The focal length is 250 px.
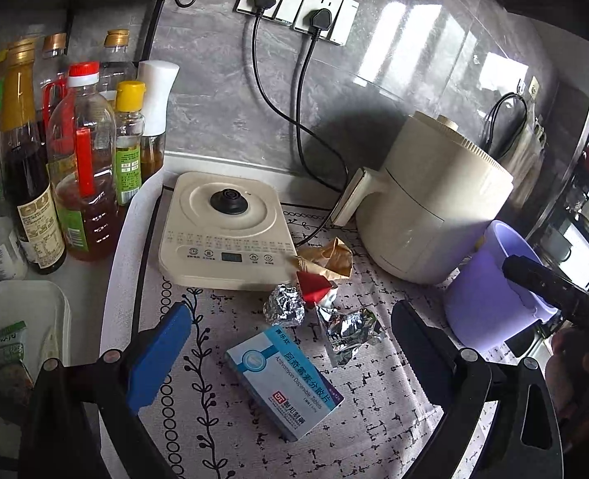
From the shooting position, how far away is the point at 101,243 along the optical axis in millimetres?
227

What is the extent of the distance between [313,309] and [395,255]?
6.60 inches

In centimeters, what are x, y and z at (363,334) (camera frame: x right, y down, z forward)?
(7.6, 10.5, 26.0)

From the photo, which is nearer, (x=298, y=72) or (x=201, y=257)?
(x=201, y=257)

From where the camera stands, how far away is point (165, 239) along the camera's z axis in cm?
26.7

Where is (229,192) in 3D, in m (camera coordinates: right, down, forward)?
(-0.094, -0.068, 0.354)

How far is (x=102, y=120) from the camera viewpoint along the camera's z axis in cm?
16.3

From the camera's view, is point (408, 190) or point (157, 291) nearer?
point (157, 291)

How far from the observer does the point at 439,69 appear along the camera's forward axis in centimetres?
36.6

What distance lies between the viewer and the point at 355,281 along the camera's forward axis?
0.372 meters

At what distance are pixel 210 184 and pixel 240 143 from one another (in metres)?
0.089

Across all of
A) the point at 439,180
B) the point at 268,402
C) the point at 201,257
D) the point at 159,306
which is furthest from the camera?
the point at 439,180

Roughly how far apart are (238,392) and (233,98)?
0.393m

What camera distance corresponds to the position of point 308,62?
32.0 cm

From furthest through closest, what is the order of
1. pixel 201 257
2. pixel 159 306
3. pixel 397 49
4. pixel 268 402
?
pixel 397 49
pixel 201 257
pixel 159 306
pixel 268 402

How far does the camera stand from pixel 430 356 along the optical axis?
77 mm

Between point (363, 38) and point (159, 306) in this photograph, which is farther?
point (363, 38)

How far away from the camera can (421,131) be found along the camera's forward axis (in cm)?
32.4

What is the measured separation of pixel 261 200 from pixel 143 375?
351mm

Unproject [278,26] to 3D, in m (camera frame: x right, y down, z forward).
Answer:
(-0.022, -0.316, 0.278)

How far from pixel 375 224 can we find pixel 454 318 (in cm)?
21.4

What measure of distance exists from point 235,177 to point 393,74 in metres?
0.352

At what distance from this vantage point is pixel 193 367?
0.200 meters
